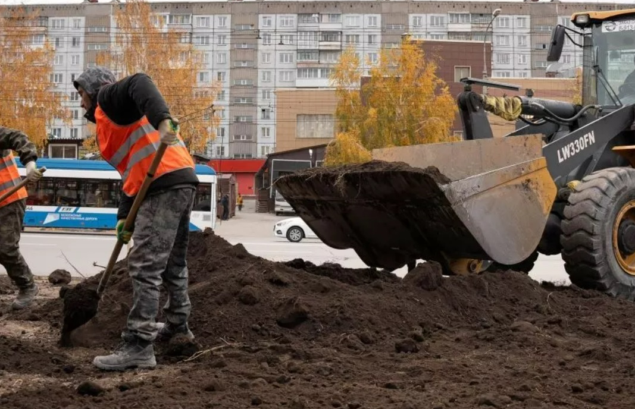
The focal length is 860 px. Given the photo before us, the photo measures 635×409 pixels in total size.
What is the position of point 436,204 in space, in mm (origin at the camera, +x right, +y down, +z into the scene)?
(894, 2, 6468)

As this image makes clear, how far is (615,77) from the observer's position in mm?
9085

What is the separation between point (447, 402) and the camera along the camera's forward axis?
388 centimetres

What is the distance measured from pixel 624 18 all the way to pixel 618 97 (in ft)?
2.95

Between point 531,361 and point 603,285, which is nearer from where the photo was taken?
point 531,361

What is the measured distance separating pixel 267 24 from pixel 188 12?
23.7 feet

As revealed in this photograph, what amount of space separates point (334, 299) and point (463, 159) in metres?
2.17

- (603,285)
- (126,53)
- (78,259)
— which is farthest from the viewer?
(126,53)

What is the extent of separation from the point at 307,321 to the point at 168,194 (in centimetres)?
124

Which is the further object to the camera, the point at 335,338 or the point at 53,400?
the point at 335,338

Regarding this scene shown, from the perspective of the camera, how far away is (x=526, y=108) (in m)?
8.47

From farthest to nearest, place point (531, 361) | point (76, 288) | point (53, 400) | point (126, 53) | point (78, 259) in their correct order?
1. point (126, 53)
2. point (78, 259)
3. point (76, 288)
4. point (531, 361)
5. point (53, 400)

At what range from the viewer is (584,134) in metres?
7.70

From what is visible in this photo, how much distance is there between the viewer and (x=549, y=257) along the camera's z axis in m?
21.2

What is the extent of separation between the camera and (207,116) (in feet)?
129

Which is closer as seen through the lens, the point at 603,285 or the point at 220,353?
the point at 220,353

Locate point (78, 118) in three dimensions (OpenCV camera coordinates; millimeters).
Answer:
(-21538, -7857, 78760)

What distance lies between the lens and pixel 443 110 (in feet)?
108

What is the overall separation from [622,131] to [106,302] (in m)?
5.21

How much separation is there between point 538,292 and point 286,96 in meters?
56.6

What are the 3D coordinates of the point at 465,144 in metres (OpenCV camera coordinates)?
(1.27, -0.51, 7.37)

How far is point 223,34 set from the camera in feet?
257

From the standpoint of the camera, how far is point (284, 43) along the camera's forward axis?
256ft
